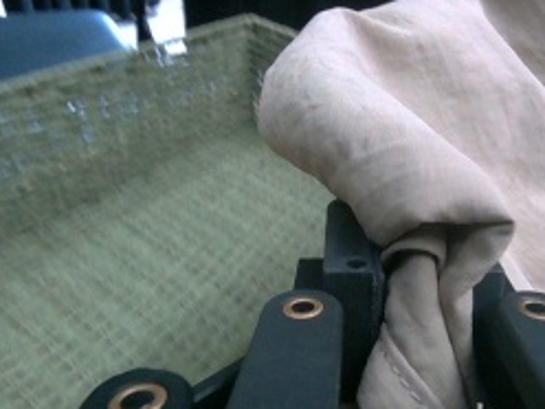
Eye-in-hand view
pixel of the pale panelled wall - Not visible
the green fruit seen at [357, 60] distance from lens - Not in view
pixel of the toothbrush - No toothbrush in this image
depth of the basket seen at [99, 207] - 42.4 cm
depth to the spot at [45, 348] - 32.1 cm
